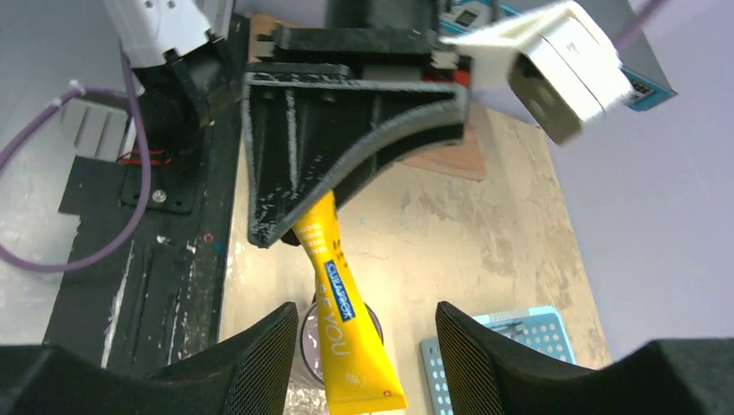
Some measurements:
Is pixel (x=373, y=301) nearer than 30 centimetres to the camera or not? Yes or no?

No

From where the camera sits, does pixel (x=592, y=201) lie nearer than pixel (x=479, y=391)? Yes or no?

No

Give me the range from the camera to pixel (x=240, y=195).

46.8 centimetres

Pixel (x=389, y=272) or pixel (x=120, y=105): which one is farther away from the camera?

Pixel (x=389, y=272)

In the actual world, pixel (x=120, y=105) is how far from pixel (x=389, y=272)?

39.3 centimetres

How far into the scene is pixel (x=338, y=187), counting from the camera?

21.2 centimetres

Distance, pixel (x=240, y=195) to pixel (x=373, y=301)?

21.9 centimetres

